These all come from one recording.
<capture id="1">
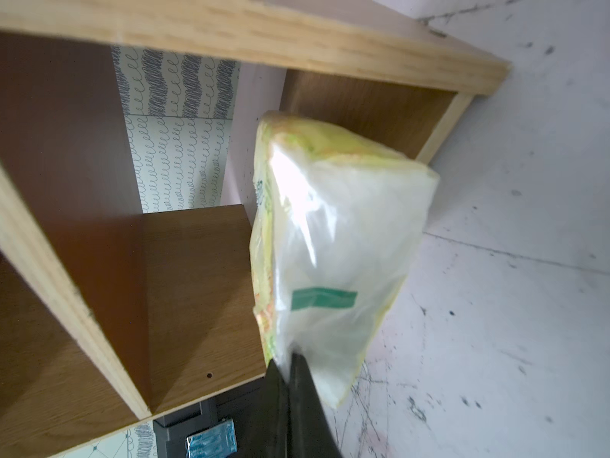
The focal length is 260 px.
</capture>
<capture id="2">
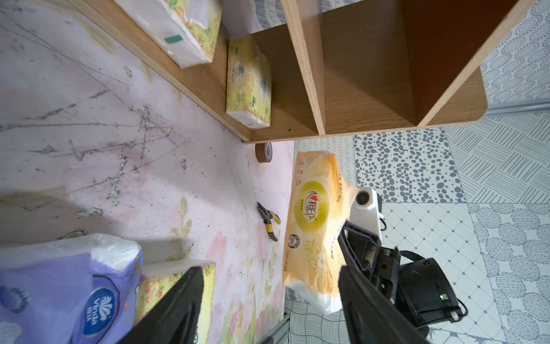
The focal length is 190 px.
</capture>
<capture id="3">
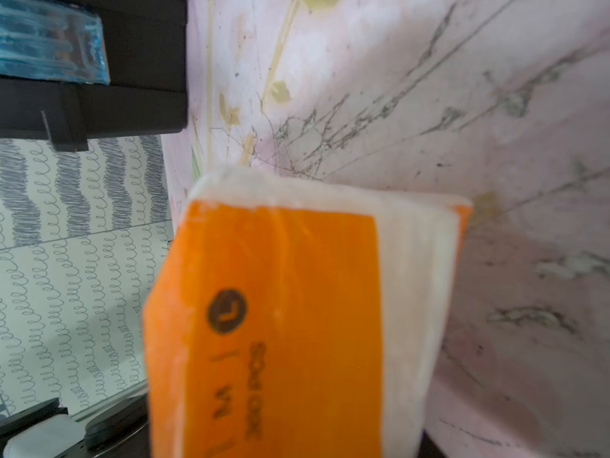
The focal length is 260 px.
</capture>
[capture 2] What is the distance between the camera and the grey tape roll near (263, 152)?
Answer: Approximately 47.4 cm.
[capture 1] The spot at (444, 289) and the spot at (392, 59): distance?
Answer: About 11.1 cm apart.
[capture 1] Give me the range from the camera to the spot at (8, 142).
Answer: 5.7 cm or so.
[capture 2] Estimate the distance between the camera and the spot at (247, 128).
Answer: Around 39.2 cm.
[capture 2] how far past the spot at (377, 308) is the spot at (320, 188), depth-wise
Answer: 11.5 cm farther.
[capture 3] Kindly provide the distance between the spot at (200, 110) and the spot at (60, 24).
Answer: The distance is about 10.3 cm.
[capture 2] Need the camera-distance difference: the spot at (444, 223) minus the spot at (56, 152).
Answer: It's 51.1 cm farther away.
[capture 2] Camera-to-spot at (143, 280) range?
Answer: 15.9 cm from the camera.
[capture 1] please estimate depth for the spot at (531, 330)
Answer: Roughly 11.3 cm.
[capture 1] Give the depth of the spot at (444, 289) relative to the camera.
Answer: Its depth is about 14.3 cm.
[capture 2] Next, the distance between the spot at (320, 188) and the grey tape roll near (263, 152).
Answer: approx 30.4 cm
